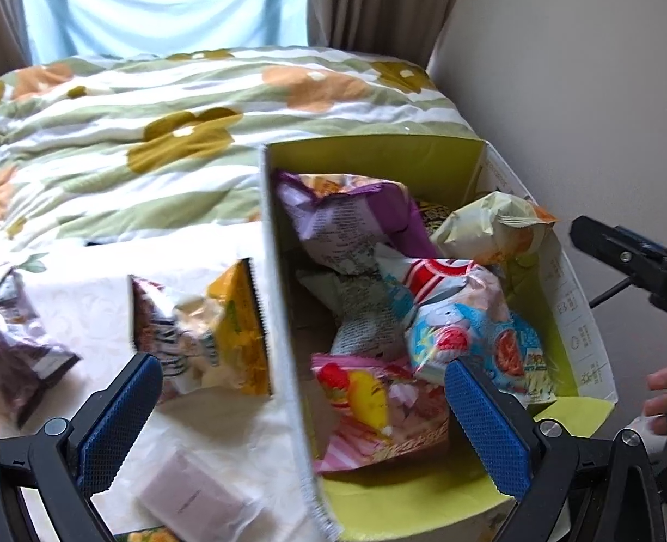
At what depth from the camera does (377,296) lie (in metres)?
0.269

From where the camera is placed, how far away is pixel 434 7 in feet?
3.259

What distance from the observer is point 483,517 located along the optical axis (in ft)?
0.797

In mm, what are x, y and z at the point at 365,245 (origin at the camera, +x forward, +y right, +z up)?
(252, 24, 19)

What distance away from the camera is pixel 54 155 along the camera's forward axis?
0.618m

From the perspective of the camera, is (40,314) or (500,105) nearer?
(40,314)

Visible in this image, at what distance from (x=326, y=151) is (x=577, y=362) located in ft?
0.998

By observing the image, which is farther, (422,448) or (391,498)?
(422,448)

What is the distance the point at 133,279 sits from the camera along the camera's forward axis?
24.5 centimetres

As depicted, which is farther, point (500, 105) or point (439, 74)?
point (439, 74)

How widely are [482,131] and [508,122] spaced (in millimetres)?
139

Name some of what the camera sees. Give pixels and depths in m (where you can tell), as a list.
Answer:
- pale patterned tablecloth (87,310): 0.289 m
- crumpled dark purple-brown foil packet (19,351)

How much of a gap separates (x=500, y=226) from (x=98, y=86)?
109.5 centimetres

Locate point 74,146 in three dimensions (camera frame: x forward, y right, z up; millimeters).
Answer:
(643, -674, 326)

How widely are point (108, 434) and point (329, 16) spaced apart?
54.75 inches

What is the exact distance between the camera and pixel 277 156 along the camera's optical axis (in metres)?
0.285

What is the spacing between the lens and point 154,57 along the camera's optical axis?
0.900 m

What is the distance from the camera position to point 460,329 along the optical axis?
0.589ft
